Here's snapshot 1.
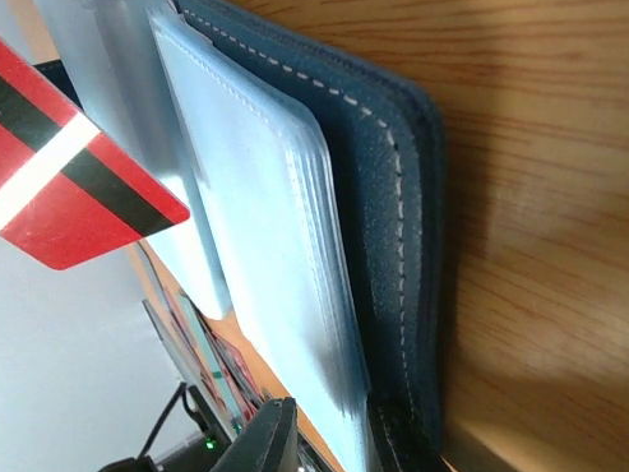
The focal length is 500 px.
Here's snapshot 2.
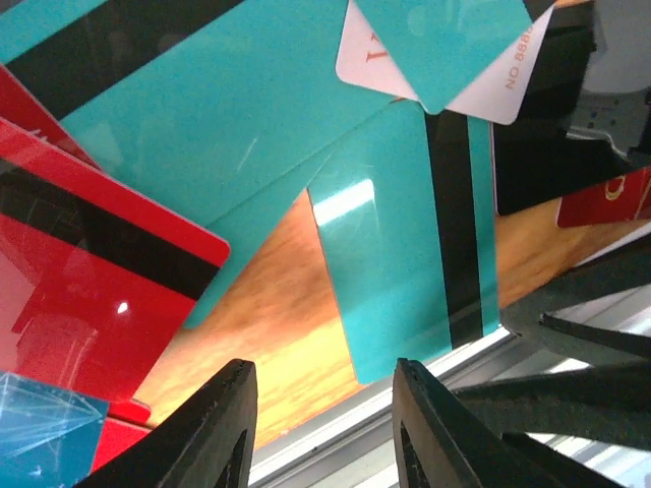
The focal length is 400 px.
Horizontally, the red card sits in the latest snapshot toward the right.
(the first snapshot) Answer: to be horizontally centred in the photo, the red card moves right.
